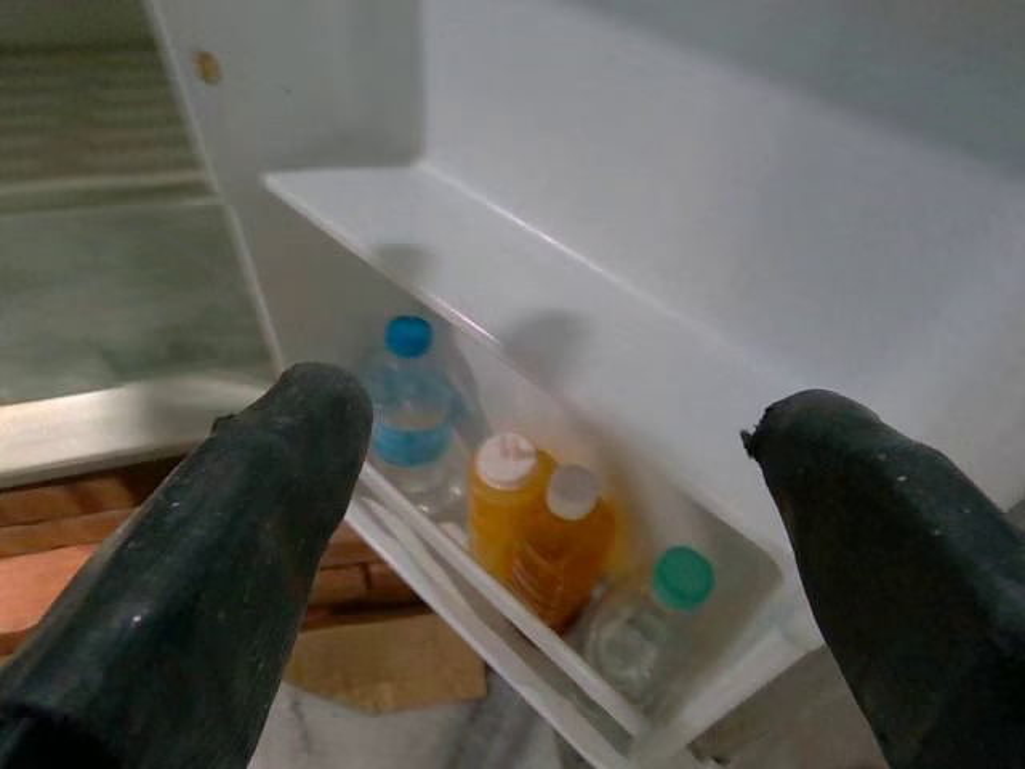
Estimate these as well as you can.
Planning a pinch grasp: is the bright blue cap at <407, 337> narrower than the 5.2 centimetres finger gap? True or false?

True.

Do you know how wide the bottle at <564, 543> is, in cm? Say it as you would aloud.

Five centimetres.

